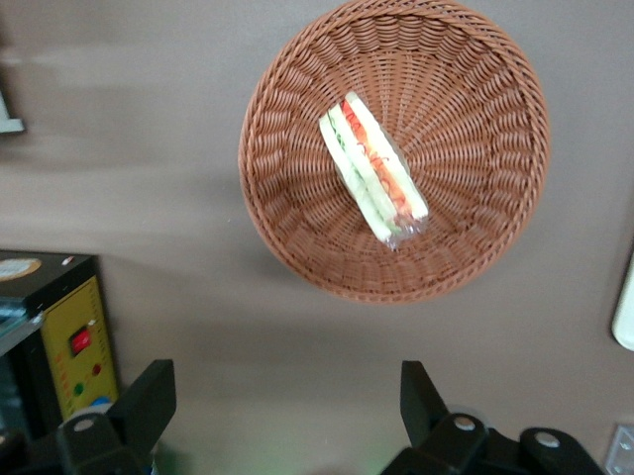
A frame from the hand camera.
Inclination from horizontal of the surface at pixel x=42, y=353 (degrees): 76
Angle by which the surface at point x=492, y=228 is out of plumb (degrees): 28
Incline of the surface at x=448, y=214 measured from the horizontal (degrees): 3
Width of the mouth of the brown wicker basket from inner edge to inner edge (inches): 10.7
